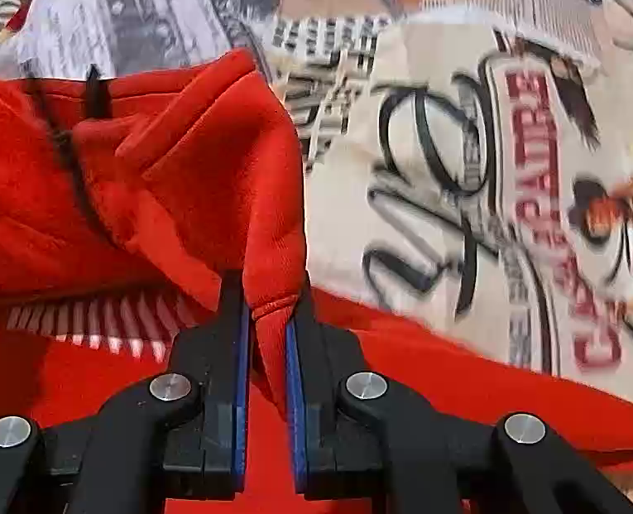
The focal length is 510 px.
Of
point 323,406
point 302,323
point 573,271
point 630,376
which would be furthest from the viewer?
point 573,271

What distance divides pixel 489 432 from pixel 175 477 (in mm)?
52

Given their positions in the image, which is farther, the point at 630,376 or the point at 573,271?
the point at 573,271

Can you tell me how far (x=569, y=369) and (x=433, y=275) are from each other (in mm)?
98

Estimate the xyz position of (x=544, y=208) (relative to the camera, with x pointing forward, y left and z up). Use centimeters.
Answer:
(35.1, -17.1, 3.0)

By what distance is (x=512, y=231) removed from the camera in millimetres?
323

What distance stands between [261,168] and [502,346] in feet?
0.644

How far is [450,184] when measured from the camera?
352mm

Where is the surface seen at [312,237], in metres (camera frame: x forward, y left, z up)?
(0.294, 0.002, 0.011)

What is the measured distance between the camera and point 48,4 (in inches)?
16.69

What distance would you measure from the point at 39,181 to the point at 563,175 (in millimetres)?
344

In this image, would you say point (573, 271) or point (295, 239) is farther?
point (573, 271)

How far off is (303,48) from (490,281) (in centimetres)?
29.0

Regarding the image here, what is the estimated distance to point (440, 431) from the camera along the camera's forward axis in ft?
0.253

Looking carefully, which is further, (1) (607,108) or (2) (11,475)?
(1) (607,108)

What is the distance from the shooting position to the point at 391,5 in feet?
1.454

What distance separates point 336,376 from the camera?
9.3 centimetres

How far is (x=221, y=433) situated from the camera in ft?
0.258

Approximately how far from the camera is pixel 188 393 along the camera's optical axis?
8.2 cm

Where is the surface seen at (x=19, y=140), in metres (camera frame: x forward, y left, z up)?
(0.177, 0.121, 0.044)

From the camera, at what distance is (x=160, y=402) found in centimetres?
8.0

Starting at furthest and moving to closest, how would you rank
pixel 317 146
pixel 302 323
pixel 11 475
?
pixel 317 146
pixel 302 323
pixel 11 475

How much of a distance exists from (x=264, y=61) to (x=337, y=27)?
7.8 centimetres
